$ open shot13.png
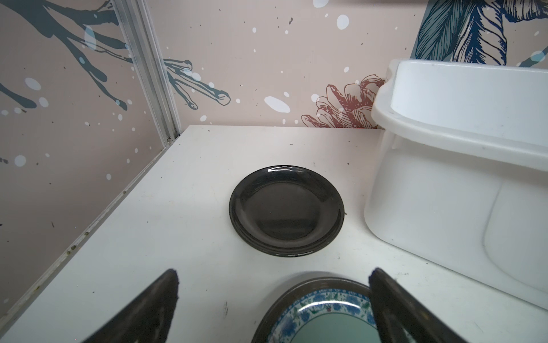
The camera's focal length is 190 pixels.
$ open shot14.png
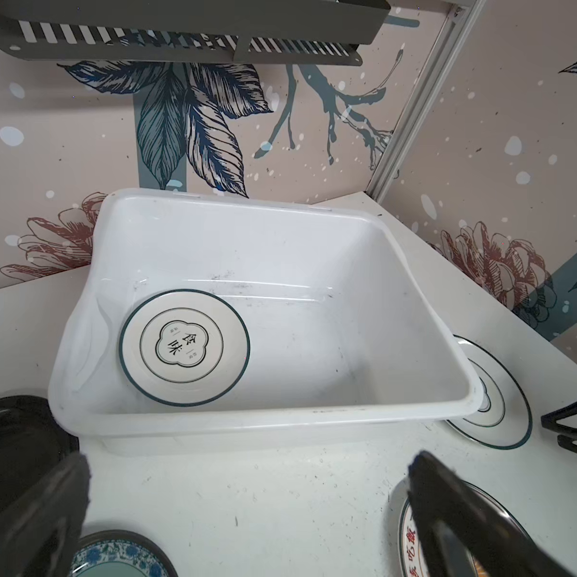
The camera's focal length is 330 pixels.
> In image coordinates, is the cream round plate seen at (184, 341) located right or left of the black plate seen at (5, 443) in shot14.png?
right
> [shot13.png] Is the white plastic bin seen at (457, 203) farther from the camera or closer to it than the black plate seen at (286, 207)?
closer
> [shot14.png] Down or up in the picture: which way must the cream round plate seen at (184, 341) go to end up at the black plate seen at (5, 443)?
down
